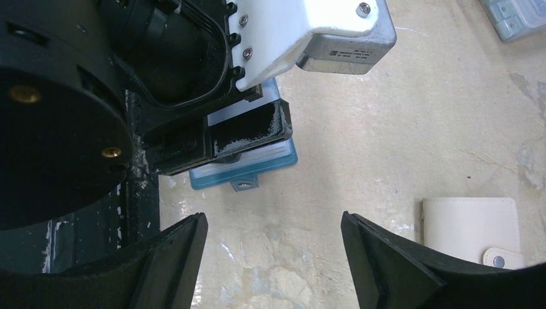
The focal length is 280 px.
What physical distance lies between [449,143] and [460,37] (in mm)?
119

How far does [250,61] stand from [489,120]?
26.7cm

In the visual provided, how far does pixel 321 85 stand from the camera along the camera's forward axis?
0.28 metres

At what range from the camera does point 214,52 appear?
0.14 metres

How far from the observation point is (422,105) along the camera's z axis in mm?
279

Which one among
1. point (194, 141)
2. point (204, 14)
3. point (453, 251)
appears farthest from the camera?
point (453, 251)

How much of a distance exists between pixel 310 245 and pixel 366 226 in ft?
0.51

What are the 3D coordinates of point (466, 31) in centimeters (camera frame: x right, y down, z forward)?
(20.0, -13.4, 29.3)

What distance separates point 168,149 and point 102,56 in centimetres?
10.2

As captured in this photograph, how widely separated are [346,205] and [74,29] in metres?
0.24

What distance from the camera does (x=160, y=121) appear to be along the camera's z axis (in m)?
0.16

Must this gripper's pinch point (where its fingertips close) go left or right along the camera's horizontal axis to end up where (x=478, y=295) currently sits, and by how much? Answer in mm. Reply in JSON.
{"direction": "right", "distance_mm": 38}

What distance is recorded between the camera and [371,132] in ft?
0.90

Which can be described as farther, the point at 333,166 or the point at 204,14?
the point at 333,166

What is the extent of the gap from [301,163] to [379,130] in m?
0.08

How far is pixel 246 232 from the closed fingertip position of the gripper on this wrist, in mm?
121

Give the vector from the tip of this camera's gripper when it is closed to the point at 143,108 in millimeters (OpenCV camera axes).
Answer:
(-79, -66, 21)

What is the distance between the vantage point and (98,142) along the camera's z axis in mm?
67

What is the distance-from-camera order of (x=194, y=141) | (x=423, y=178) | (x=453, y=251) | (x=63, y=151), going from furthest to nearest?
(x=423, y=178), (x=453, y=251), (x=194, y=141), (x=63, y=151)

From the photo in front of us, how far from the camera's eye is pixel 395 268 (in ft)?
0.27

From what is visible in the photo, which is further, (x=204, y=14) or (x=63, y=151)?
(x=204, y=14)

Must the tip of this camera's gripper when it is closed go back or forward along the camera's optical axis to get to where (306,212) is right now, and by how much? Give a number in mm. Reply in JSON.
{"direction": "forward", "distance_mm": 116}

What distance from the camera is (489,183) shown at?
265 mm

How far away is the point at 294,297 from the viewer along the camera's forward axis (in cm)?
24.9

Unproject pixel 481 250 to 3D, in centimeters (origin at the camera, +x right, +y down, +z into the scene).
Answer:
(16.9, 7.7, 22.9)

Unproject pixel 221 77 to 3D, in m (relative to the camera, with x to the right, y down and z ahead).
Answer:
(-0.027, -0.039, 0.134)

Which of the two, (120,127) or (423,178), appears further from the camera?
(423,178)
